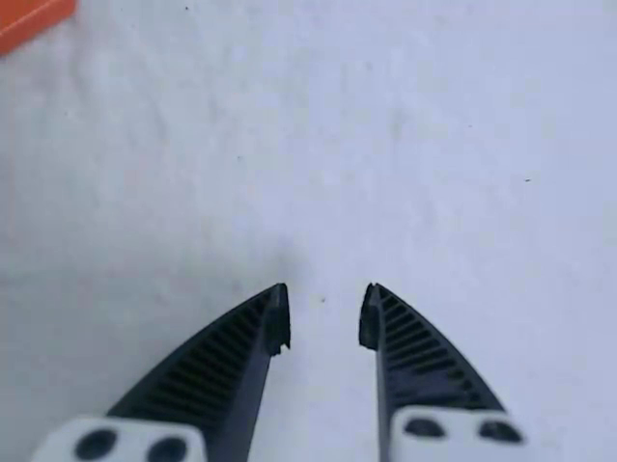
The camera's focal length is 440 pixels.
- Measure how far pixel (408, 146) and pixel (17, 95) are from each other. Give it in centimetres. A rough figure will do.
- 14 centimetres.
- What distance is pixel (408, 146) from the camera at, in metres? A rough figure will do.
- 0.18 metres.
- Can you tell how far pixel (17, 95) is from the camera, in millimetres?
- 138 millimetres.
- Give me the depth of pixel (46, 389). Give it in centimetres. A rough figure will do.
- 13 centimetres.
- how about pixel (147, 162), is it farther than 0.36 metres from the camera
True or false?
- False.
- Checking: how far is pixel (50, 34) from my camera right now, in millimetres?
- 146 millimetres.
